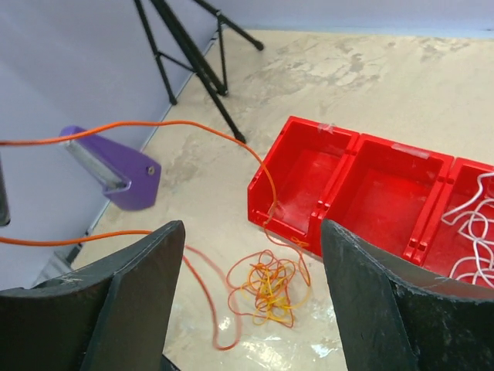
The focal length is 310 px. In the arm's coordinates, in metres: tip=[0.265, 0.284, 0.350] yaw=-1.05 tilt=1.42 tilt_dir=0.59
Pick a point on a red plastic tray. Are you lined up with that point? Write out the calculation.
Red plastic tray: pixel (441, 246)
Spot straight below the gripper: (353, 314)
Gap right in the image ≈ 0.127 m
Gap up in the image ≈ 0.075 m
Image right, in the arm's axes = (cos(yaw), sin(yaw)) = (cos(-1.05), sin(-1.05)) = (0.498, -0.867)
Image up, in the arm's axes = (-sin(yaw), cos(yaw)) = (0.867, 0.498)
Move = gap right · image right + gap up · image up = 0.127 · (0.498, -0.867) + 0.075 · (0.867, 0.498) = (0.128, -0.073) m
New position = tip + move = (0.265, 0.284) + (0.128, -0.073) = (0.393, 0.211) m
Length of the move = √(0.128² + (-0.073)²) = 0.147 m
Lined up (within 0.02 m)? 0.147 ≥ 0.02, so no
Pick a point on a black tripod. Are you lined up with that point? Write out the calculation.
Black tripod: pixel (199, 67)
Spot straight below the gripper: (353, 314)
Gap right in the image ≈ -0.172 m
Gap up in the image ≈ 0.386 m
Image right, in the arm's axes = (cos(yaw), sin(yaw)) = (cos(-1.05), sin(-1.05)) = (0.498, -0.867)
Image up, in the arm's axes = (-sin(yaw), cos(yaw)) = (0.867, 0.498)
Move = gap right · image right + gap up · image up = -0.172 · (0.498, -0.867) + 0.386 · (0.867, 0.498) = (0.249, 0.341) m
New position = tip + move = (0.265, 0.284) + (0.249, 0.341) = (0.514, 0.625) m
Length of the move = √(0.249² + 0.341²) = 0.422 m
Lined up (within 0.02 m)? 0.422 ≥ 0.02, so no
